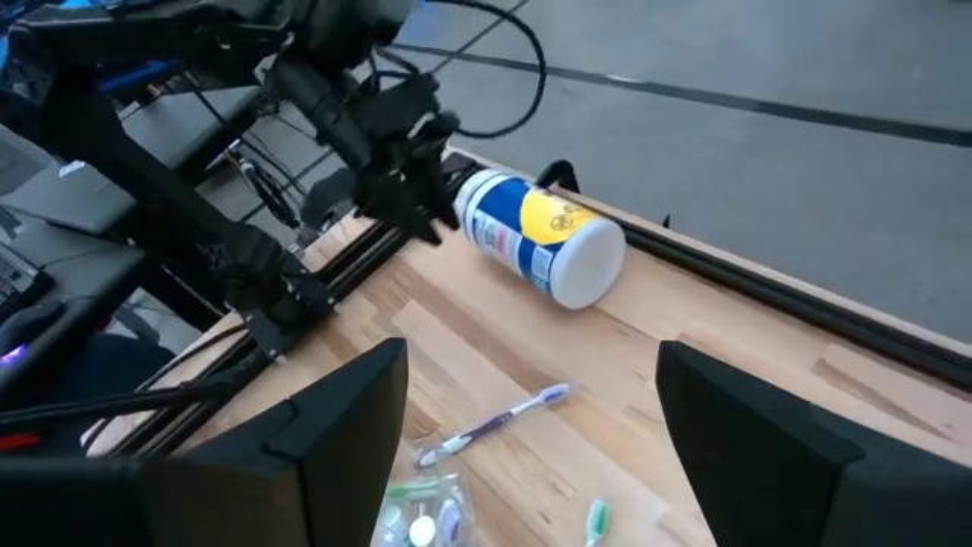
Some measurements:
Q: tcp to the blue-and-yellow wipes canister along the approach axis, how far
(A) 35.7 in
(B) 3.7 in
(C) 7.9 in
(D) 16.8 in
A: D
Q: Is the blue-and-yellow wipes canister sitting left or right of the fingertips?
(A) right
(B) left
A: A
